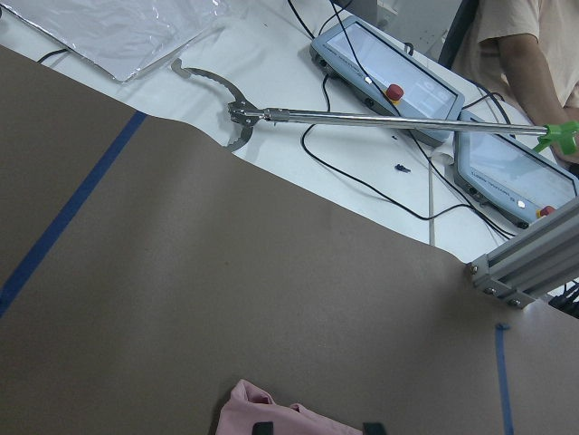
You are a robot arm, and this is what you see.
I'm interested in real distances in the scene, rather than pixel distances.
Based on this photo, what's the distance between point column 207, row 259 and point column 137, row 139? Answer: 12.8 cm
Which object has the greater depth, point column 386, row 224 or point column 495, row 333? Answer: point column 386, row 224
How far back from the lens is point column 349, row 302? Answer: 36.3 cm
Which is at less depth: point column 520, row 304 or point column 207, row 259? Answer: point column 207, row 259
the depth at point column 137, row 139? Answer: 36.6 cm
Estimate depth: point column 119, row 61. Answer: 55.6 cm
